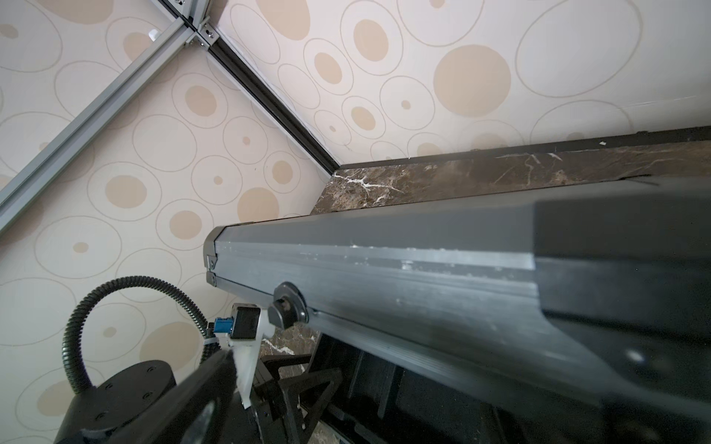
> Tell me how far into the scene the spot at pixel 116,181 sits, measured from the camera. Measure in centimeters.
about 46.0 cm
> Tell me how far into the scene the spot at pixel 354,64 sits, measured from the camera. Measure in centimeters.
about 42.7 cm
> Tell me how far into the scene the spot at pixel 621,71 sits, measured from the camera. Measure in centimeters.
about 26.6 cm
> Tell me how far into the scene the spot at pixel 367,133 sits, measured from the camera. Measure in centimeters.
about 55.8 cm
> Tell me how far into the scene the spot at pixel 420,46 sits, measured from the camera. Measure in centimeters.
about 34.8 cm
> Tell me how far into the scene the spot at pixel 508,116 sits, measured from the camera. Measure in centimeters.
about 36.6 cm
